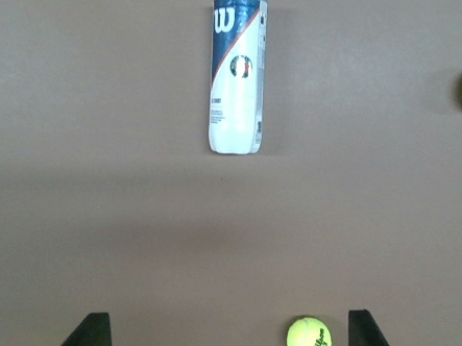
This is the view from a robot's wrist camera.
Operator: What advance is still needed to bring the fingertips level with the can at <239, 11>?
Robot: 378mm
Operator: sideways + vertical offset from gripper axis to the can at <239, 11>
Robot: 8mm left, then 220mm up
